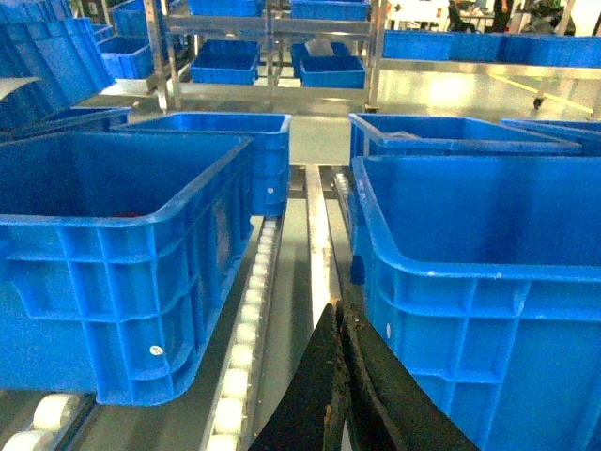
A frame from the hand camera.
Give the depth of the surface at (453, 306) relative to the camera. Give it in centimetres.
It's roughly 21.4 cm from the lens.
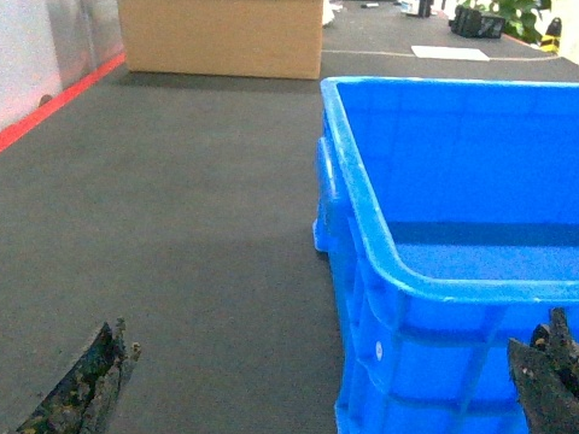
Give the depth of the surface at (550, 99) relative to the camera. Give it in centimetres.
It's roughly 47.6 cm from the lens.
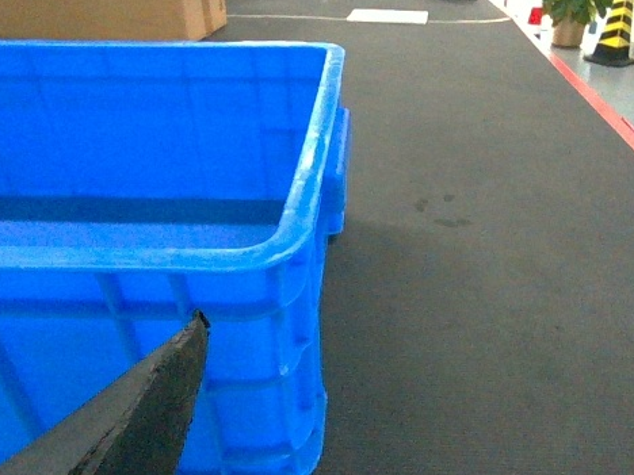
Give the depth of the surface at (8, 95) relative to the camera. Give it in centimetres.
It's roughly 51.8 cm from the lens.
